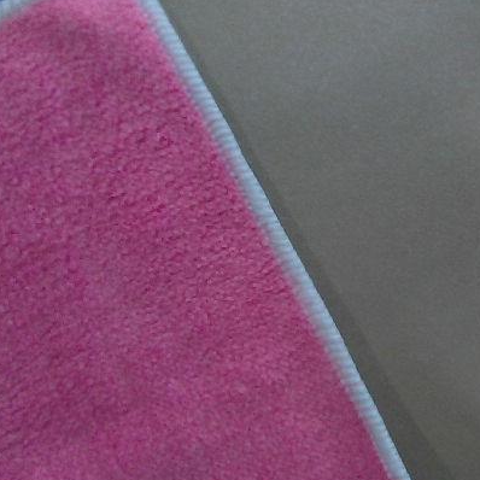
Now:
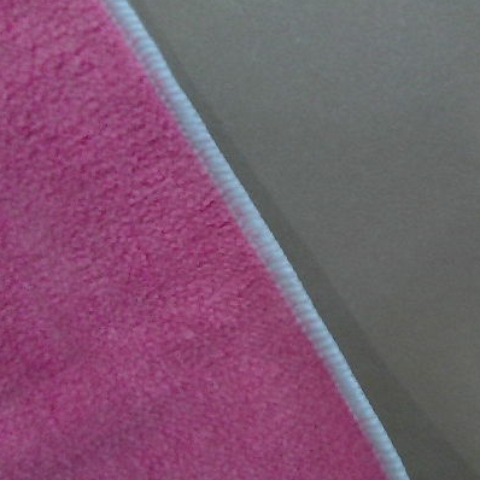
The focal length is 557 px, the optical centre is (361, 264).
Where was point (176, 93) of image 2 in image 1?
[245, 171]
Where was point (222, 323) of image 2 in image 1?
[273, 381]
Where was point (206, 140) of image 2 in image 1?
[269, 215]
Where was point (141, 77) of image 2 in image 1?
[214, 155]
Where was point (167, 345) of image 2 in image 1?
[221, 397]
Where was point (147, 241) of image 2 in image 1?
[210, 302]
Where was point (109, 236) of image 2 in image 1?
[176, 296]
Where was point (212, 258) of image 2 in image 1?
[268, 321]
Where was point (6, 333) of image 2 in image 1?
[78, 377]
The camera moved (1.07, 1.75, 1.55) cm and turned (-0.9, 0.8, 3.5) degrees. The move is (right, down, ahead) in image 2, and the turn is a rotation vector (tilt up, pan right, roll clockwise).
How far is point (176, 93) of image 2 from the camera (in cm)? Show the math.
In image 1: (245, 171)
Lens distortion: small
Without the rotation = (245, 171) rotated by (0.9, -0.8, -3.5) degrees = (231, 169)
Disparity in y = 169 - 93 = 76 px
Pixels from centre = 169 - 264 = -95 px
Depth = (focal length * move down - pixels from centre * move ahead) / disparity = (557 * 1.75 - (-95) * 1.55) / 76 = (974.75 - (-147.25)) / 76 = 1122 / 76 = 14.8 cm
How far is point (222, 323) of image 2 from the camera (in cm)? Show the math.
In image 1: (273, 381)
Lens distortion: small
Without the rotation = (273, 381) rotated by (0.9, -0.8, -3.5) degrees = (272, 378)
Disparity in y = 378 - 323 = 55 px
Pixels from centre = 378 - 264 = 114 px
Depth = (focal length * move down - pixels from centre * move ahead) / disparity = (557 * 1.75 - 114 * 1.55) / 55 = (974.75 - 176.7) / 55 = 798.05 / 55 = 14.5 cm
